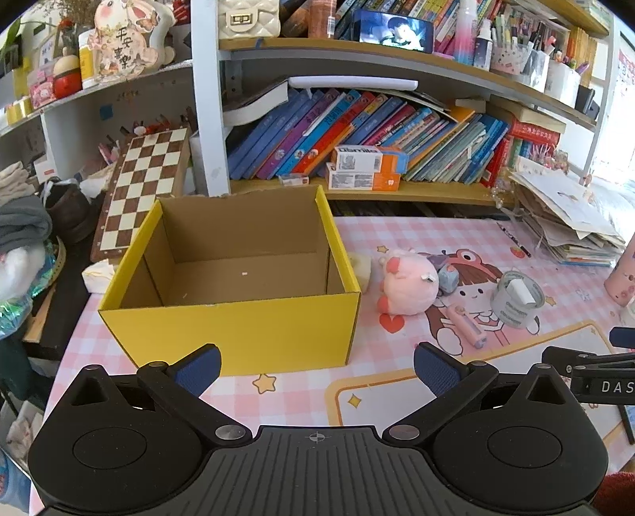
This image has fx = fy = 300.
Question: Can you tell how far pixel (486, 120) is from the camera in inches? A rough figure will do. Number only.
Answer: 23

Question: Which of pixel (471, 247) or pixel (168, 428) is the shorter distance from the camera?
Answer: pixel (168, 428)

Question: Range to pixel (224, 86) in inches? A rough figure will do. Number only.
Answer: 24

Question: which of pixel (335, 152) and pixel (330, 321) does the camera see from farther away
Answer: pixel (335, 152)

